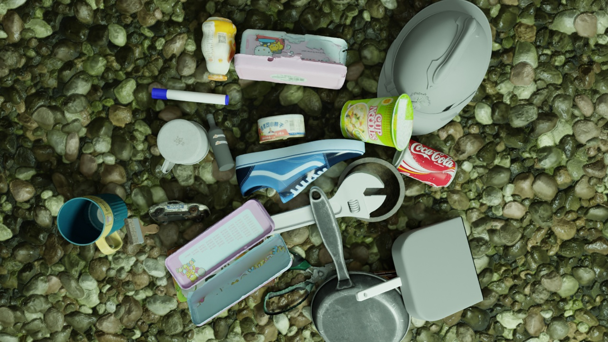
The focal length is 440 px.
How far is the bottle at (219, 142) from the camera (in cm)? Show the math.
Endpoints: (208, 113), (228, 170)
True size ~ 11.2 cm
Apparent size = sqrt((228 - 208)**2 + (170 - 113)**2) = 60 px
Depth = focal length * true size / apparent size = 440 * 11.2 / 60 = 82.1 cm
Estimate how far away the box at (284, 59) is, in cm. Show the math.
Endpoints: (234, 56), (347, 68)
True size ~ 20.7 cm
Apparent size = sqrt((347 - 234)**2 + (68 - 56)**2) = 114 px
Depth = focal length * true size / apparent size = 440 * 20.7 / 114 = 79.9 cm
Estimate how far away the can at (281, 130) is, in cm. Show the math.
Endpoints: (258, 131), (304, 125)
True size ~ 8.5 cm
Apparent size = sqrt((304 - 258)**2 + (131 - 125)**2) = 46 px
Depth = focal length * true size / apparent size = 440 * 8.5 / 46 = 81.3 cm
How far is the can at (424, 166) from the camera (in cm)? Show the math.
Endpoints: (395, 152), (454, 177)
True size ~ 11.8 cm
Apparent size = sqrt((454 - 395)**2 + (177 - 152)**2) = 64 px
Depth = focal length * true size / apparent size = 440 * 11.8 / 64 = 81.1 cm
